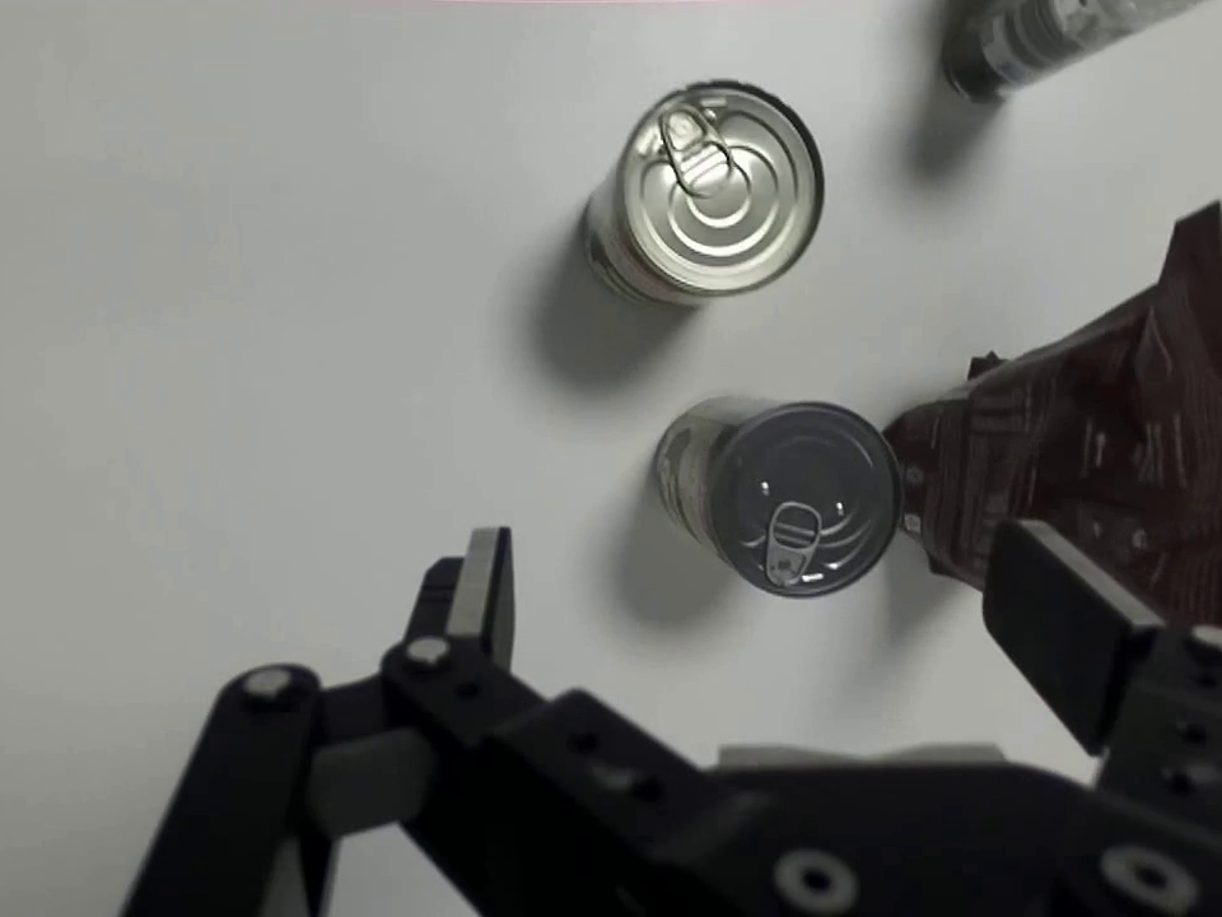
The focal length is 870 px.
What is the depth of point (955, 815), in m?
0.083
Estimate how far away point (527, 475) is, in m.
0.414
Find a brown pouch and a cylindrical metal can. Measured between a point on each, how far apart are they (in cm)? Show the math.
Brown pouch: at (1119, 437), depth ~ 31.8 cm
Cylindrical metal can: at (705, 201), depth ~ 30.8 cm
Gap in the image plane ~ 17.3 cm
Depth gap = 31.8 - 30.8 = 1.0 cm
Total distance = sqrt(gap in the image plane**2 + depth gap**2) = sqrt(17.3**2 + 1.0**2) = 17.3 cm
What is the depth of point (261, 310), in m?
0.393
